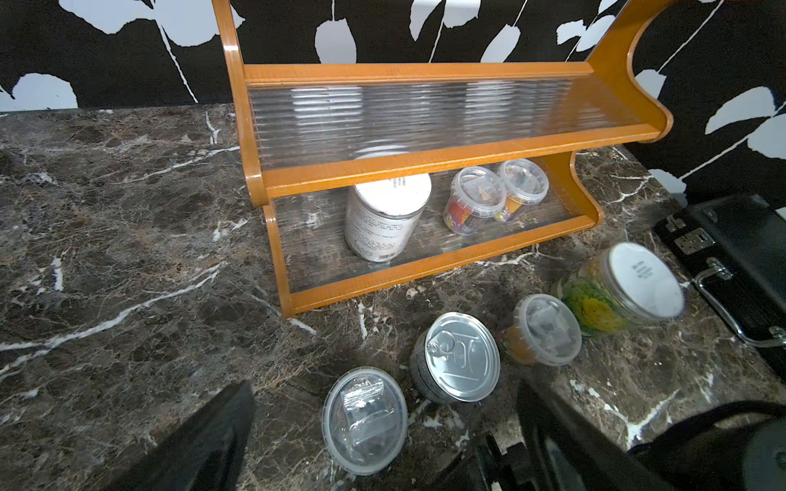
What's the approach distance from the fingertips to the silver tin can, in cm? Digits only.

12.3

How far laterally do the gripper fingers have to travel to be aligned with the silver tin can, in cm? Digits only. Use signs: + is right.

+6.5

